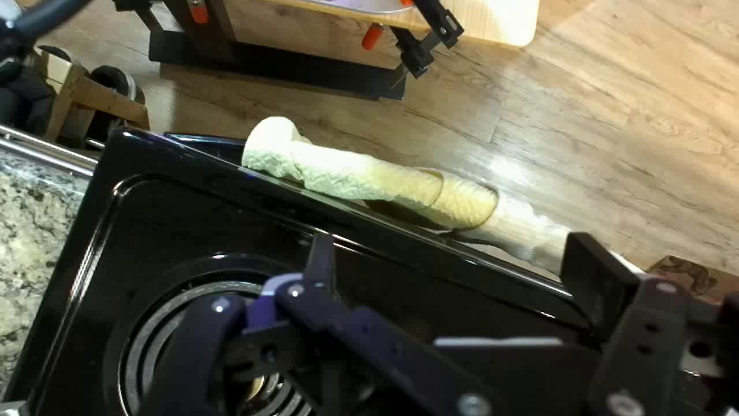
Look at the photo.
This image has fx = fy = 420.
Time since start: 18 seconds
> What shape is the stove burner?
Round, like a spiral
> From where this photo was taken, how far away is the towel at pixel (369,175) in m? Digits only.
0.422
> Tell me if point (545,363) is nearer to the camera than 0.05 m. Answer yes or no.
no
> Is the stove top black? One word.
Yes
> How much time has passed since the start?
18 seconds
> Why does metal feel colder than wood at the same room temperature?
Metal conducts heat away from your skin faster than wood does.
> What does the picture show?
A robot gripper is over a black stove with a coil burner, with pale cloth draped along the stove's front edge and a wood-look floor beyond.
